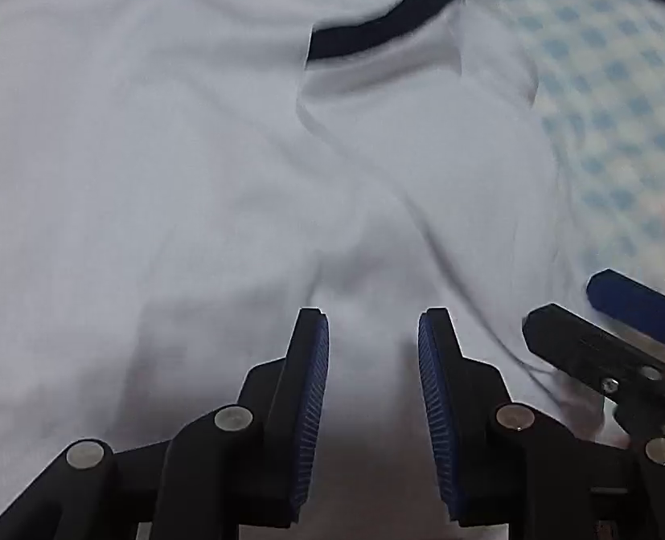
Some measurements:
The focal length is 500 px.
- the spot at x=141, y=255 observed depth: 0.13 meters
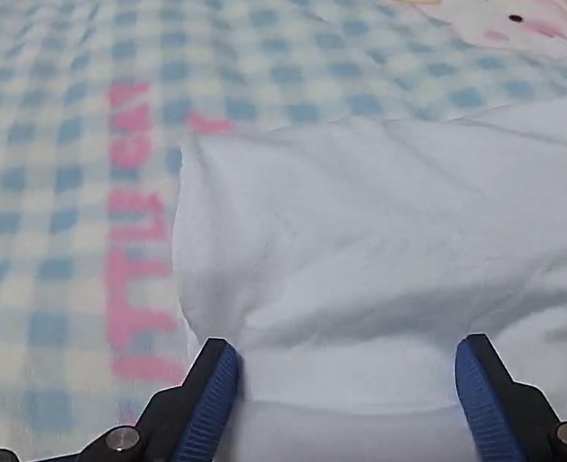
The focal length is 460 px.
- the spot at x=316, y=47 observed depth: 0.24 meters
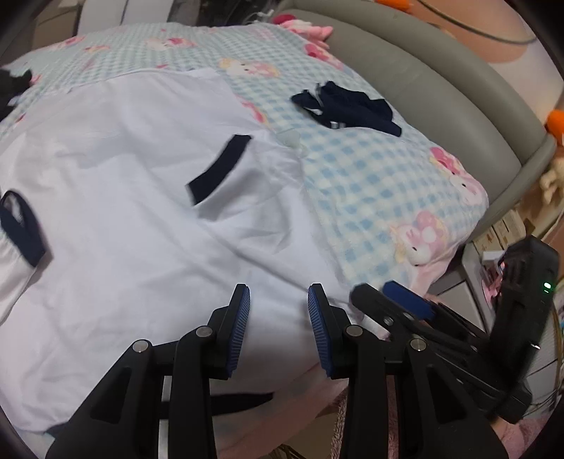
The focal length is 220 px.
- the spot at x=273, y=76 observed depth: 0.42 meters
